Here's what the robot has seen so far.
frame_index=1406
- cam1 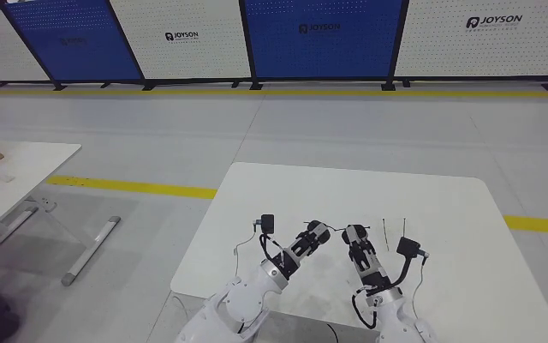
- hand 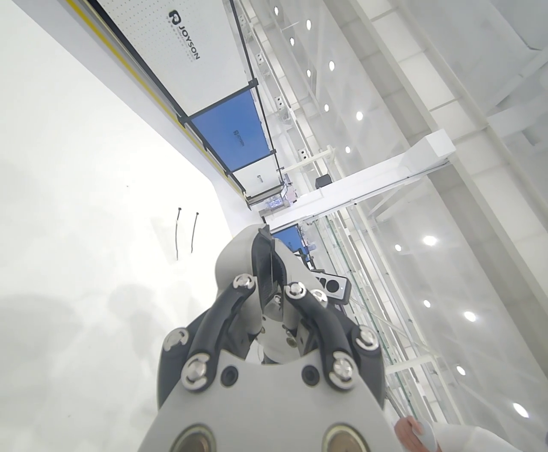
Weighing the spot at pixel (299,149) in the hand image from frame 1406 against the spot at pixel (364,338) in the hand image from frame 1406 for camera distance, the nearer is the spot at pixel (364,338) in the hand image from frame 1406.
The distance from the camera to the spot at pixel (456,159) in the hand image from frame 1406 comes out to 2.5 metres.
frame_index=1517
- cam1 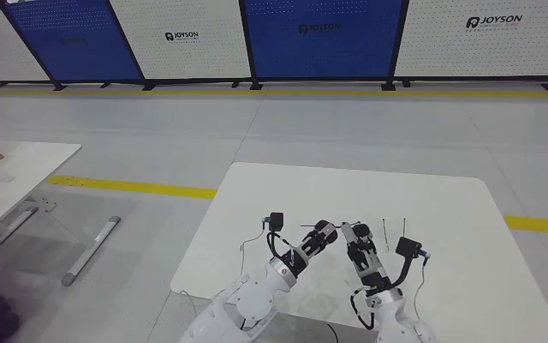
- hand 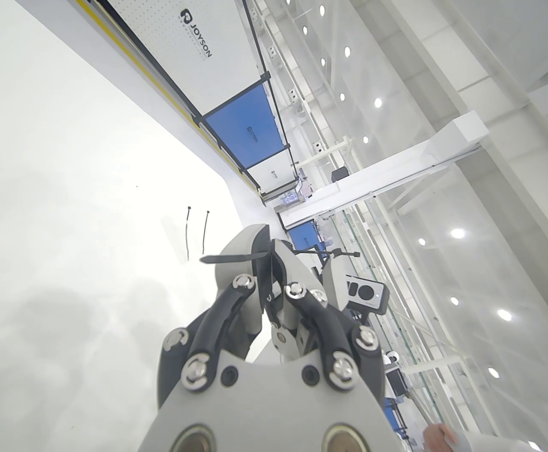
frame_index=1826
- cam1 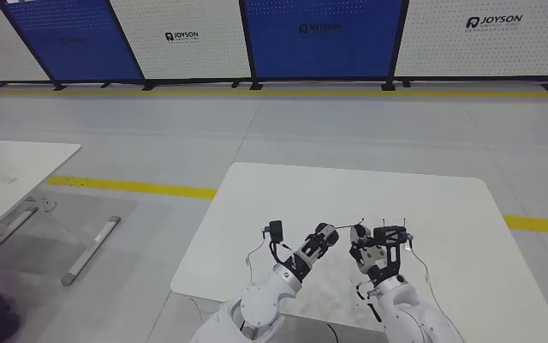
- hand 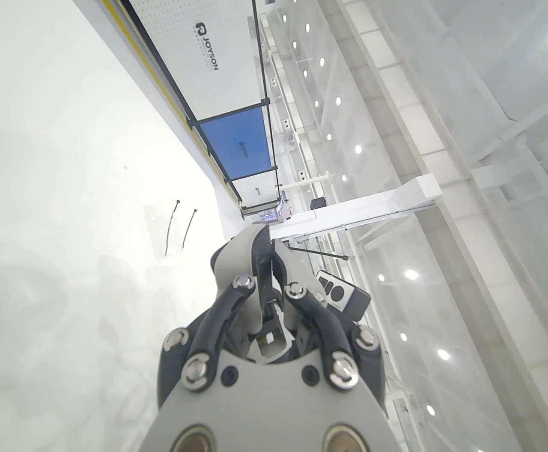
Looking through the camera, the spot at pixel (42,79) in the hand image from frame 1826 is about 0.2 metres away.
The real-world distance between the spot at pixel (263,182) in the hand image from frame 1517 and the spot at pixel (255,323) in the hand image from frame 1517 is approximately 3.1 metres.
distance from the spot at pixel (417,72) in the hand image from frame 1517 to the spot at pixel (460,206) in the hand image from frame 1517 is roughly 2.2 metres
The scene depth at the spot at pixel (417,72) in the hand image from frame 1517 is 3.0 metres.
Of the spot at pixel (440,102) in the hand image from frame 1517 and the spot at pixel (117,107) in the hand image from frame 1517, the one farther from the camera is the spot at pixel (440,102) in the hand image from frame 1517.
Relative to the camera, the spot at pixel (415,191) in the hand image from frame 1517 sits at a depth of 3.7 metres.
